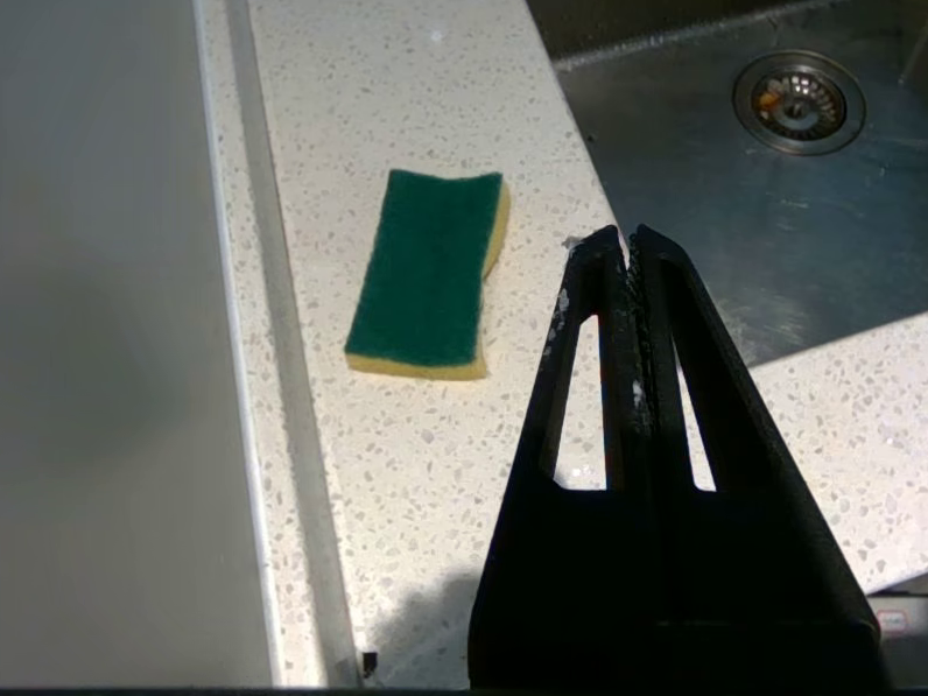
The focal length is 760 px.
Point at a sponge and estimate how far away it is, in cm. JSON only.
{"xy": [444, 216], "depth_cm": 38.7}
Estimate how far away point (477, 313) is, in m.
0.35
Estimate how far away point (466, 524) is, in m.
0.30
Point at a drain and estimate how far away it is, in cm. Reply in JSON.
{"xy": [796, 96], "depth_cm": 68.2}
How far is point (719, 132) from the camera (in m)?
0.67
